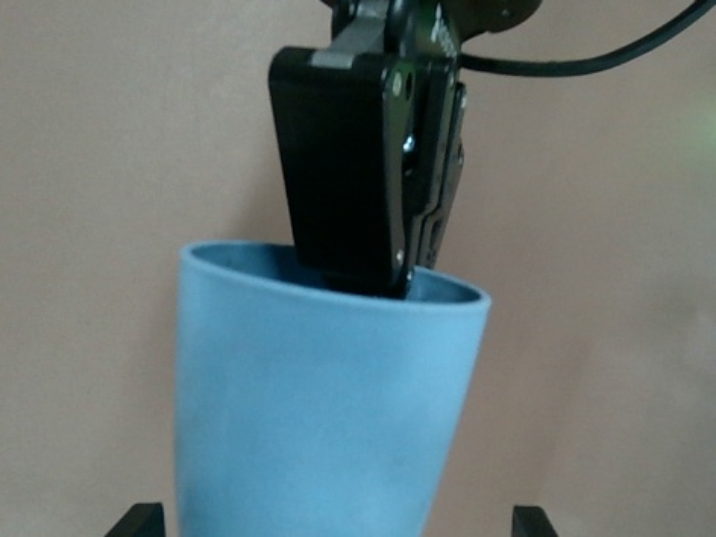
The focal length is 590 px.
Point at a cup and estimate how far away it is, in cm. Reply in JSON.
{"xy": [320, 396], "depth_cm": 15.2}
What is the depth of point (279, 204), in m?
0.51
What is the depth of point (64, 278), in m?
0.46
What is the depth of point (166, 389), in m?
0.48
